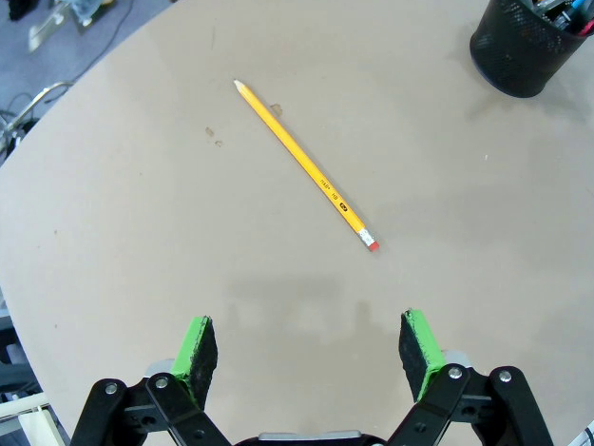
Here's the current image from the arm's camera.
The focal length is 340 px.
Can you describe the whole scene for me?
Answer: The view looks down on a light beige table with a curved edge, where a pencil with a pinkish-red eraser lies at an angle. Two black gripper fingers with bright green parts reach in from the bottom, and a dark container of writing tools stands at the top right. Beyond the table's edge on the left, a greyish floor with some cables and other items is visible.
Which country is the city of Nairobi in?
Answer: Nairobi is in Kenya.
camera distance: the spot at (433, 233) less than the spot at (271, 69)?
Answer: yes
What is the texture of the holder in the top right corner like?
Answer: Fine black mesh
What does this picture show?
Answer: A yellow pencil lies on a pale tabletop in front of a pair of black gripper fingers with green edges, with a dark holder of writing tools in the corner.
